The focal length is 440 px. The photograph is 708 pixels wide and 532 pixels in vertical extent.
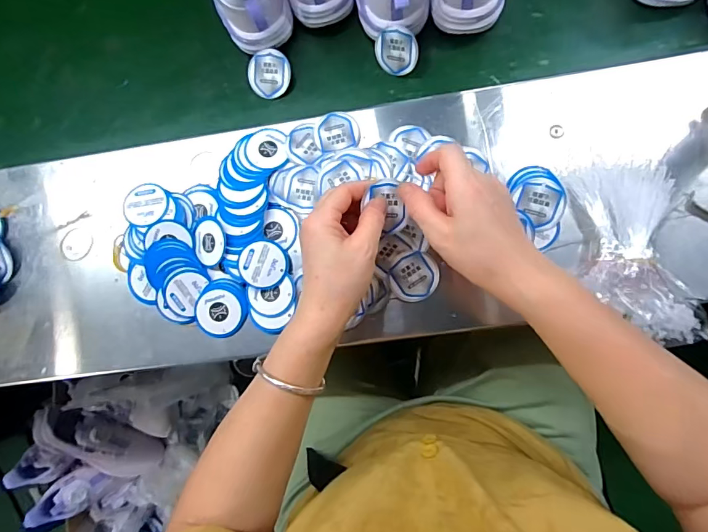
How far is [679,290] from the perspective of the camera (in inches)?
15.23

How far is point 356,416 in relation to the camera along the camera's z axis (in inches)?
20.85

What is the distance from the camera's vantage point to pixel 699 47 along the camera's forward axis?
458mm

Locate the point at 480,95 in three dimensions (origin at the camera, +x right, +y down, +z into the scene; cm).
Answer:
(12.6, -17.0, 44.0)

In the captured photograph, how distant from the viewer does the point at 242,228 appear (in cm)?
42.9

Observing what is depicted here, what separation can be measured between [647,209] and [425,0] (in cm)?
29.9

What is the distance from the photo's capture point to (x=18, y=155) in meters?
0.500

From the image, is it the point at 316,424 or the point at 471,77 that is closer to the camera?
the point at 471,77

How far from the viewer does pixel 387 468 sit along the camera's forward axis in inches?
13.16

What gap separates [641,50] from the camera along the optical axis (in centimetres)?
45.7

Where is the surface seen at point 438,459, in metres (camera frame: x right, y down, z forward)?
(0.066, 0.152, 0.345)

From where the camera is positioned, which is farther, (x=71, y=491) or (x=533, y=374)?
(x=71, y=491)

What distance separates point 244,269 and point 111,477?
0.620 m

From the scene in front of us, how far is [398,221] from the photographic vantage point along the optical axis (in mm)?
387

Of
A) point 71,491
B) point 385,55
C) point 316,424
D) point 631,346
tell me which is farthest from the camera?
point 71,491

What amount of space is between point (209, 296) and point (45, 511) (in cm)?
60.4

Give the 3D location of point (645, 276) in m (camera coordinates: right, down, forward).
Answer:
(0.256, 0.009, 0.391)

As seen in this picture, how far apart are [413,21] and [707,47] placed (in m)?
0.306

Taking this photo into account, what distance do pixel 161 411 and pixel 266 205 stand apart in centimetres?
47.7

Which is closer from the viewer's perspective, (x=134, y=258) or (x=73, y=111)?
(x=134, y=258)

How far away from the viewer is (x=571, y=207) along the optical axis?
42.4 centimetres

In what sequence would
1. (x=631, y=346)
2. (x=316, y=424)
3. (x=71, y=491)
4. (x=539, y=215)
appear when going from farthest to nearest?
(x=71, y=491), (x=316, y=424), (x=539, y=215), (x=631, y=346)

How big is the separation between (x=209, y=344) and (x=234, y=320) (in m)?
0.037
